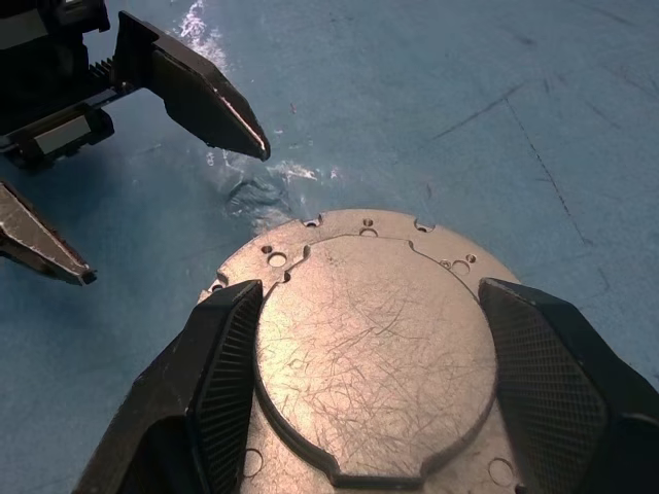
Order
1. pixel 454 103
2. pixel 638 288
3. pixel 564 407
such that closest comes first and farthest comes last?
pixel 564 407 < pixel 638 288 < pixel 454 103

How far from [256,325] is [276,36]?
21.6 centimetres

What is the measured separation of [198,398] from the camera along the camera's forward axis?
0.064 meters

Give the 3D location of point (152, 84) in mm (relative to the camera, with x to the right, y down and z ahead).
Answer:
(-66, -61, 151)

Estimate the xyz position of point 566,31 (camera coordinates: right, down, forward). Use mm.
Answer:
(141, -128, 239)

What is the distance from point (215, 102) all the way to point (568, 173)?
15.6cm

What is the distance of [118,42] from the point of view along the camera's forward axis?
0.465 feet

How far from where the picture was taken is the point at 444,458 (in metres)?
0.079

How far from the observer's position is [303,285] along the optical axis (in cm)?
10.1

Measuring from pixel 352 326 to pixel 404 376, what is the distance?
0.051ft

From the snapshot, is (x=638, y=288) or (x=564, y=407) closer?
(x=564, y=407)

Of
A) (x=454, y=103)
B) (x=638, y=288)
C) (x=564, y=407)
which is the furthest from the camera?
(x=454, y=103)

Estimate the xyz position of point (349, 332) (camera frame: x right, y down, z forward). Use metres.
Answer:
(0.005, 0.019, 0.093)

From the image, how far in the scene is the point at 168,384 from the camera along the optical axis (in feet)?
0.213

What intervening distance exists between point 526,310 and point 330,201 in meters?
0.112

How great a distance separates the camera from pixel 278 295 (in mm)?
98

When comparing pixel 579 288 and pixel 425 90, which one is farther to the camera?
pixel 425 90

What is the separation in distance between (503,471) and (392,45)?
228 mm

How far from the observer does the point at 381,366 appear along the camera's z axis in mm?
88

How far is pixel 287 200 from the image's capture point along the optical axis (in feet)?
0.601

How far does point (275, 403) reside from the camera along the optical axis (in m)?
0.082

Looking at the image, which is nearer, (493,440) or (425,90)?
(493,440)
